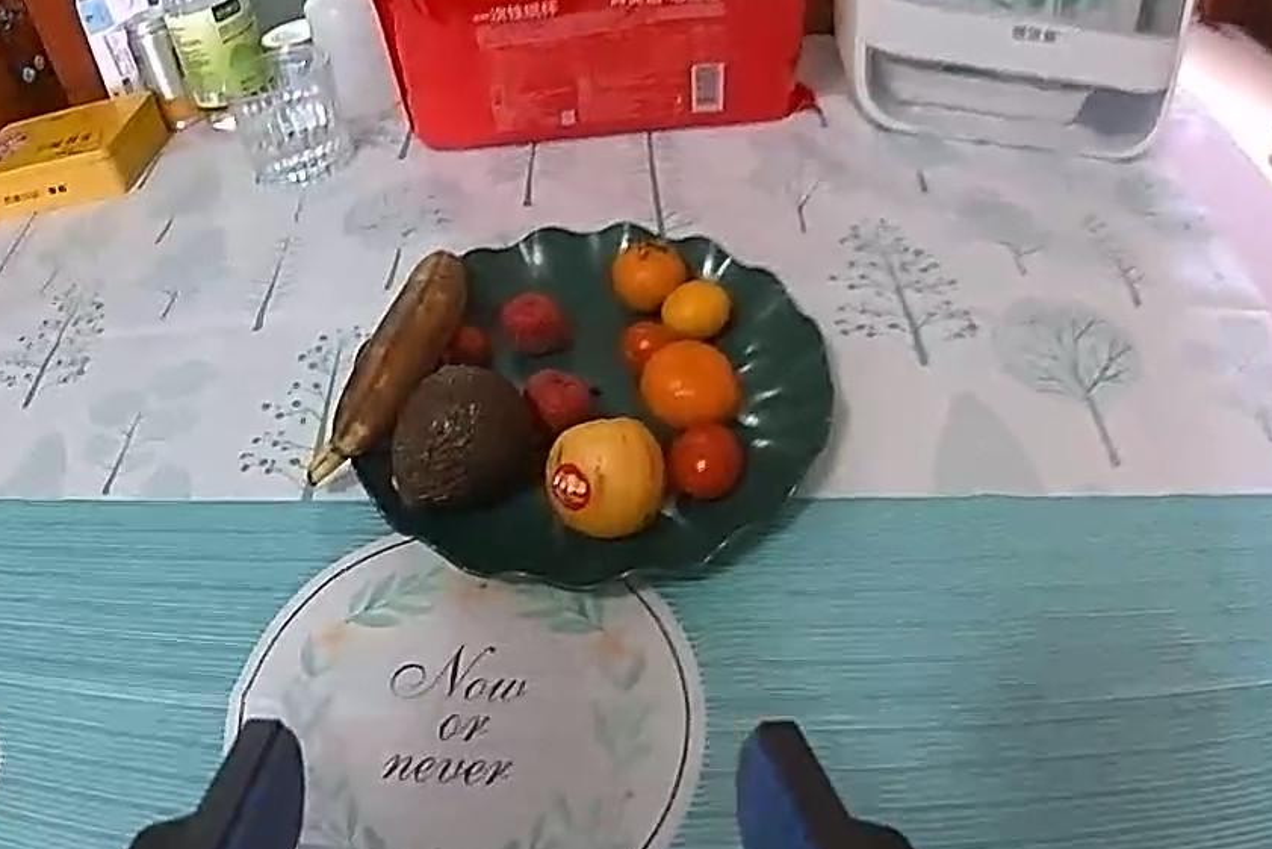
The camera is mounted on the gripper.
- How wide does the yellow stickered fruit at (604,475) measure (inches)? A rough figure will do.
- 2 inches
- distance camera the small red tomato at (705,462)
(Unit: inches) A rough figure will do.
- 16 inches
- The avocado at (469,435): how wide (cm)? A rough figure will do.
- 7 centimeters
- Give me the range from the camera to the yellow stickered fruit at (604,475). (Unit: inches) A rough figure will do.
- 15 inches
